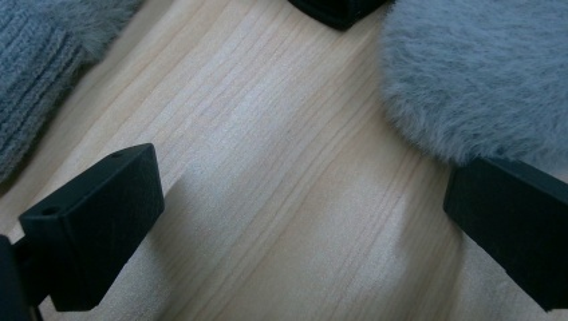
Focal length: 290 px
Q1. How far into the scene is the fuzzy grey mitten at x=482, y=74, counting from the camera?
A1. 0.077 m, roughly.

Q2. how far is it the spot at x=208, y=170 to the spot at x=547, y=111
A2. 0.098 m

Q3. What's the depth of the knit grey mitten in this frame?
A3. 0.105 m or so.

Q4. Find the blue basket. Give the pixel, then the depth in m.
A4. I can't find the blue basket in this picture.

